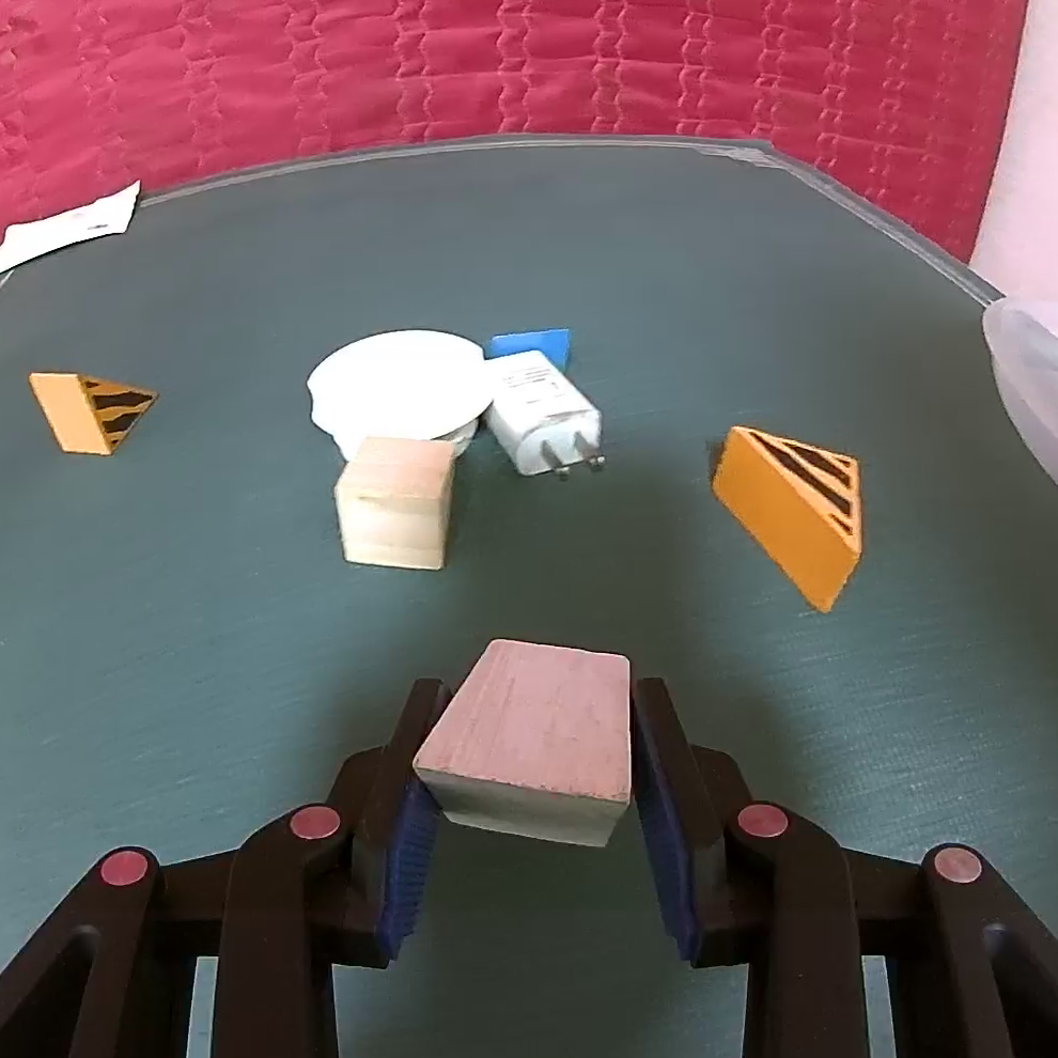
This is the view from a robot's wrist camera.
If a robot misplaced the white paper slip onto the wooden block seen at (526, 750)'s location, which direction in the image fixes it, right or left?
left
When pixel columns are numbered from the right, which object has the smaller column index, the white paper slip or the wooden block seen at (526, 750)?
the wooden block
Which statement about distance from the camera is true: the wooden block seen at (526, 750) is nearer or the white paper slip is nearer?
the wooden block is nearer
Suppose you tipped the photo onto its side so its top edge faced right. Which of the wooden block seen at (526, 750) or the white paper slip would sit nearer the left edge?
the wooden block
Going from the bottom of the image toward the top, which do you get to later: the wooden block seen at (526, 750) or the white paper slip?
the white paper slip
